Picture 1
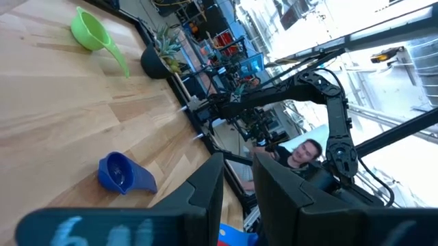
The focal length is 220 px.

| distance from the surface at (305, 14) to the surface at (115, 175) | 4627 mm |
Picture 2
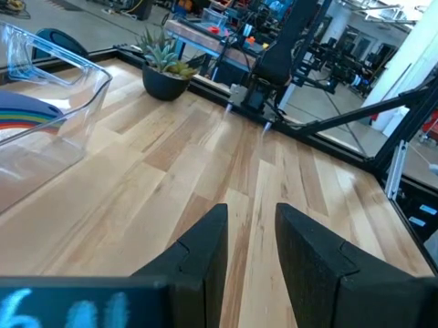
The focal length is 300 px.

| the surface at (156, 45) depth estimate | 594 mm |
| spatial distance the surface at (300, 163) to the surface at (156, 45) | 385 mm |
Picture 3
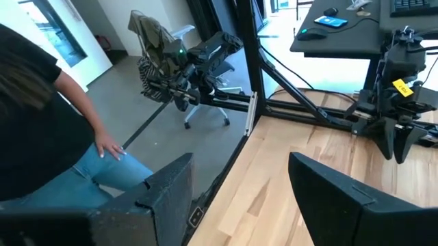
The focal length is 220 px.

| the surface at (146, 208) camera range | 57 mm |
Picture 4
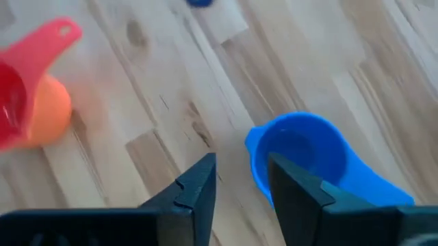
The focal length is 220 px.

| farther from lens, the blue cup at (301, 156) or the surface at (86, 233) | The blue cup at (301, 156) |
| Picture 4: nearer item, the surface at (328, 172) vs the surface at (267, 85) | The surface at (328, 172) |
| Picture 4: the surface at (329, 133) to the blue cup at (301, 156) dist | 45 mm |
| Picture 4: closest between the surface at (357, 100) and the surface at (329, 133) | The surface at (329, 133) |
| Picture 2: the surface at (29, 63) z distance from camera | 475 mm |
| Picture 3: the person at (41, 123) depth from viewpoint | 757 mm |
